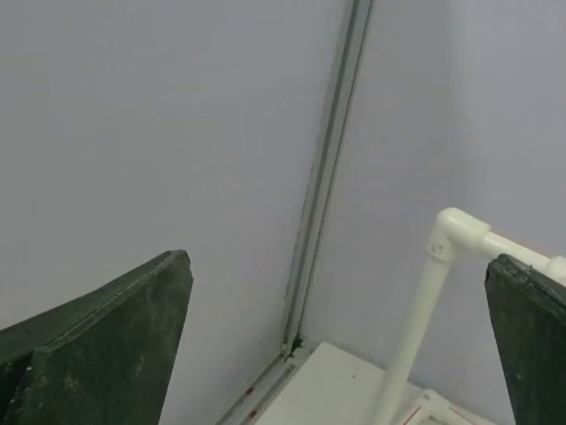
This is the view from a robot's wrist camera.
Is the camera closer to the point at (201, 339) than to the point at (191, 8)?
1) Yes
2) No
2)
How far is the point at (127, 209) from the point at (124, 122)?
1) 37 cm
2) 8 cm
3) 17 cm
2)
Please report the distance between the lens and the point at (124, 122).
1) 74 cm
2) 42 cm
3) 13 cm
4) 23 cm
2)
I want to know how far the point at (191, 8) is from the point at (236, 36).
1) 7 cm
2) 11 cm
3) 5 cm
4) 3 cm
1)
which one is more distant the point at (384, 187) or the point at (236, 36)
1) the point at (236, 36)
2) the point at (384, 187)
2)
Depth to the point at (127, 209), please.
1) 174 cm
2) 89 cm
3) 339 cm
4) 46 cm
4)
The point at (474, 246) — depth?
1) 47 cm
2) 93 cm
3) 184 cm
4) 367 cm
1)
